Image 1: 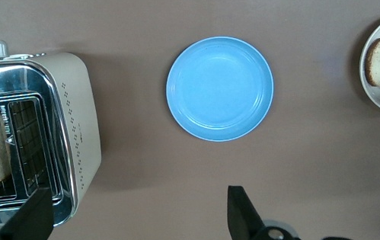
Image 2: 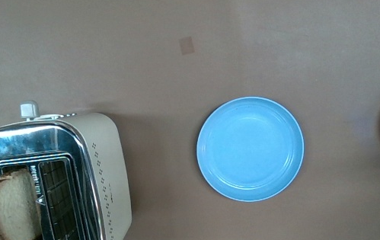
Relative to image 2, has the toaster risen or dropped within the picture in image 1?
risen
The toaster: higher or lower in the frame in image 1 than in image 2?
higher
